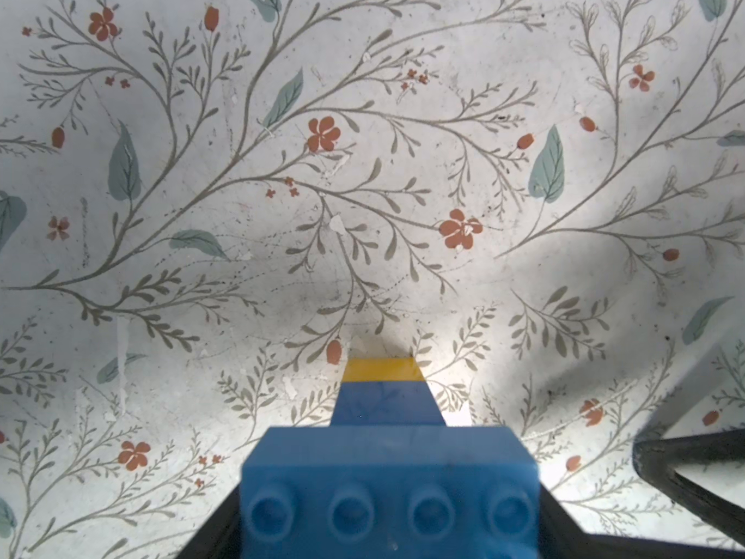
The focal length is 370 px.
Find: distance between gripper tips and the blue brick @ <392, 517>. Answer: 3.0 centimeters
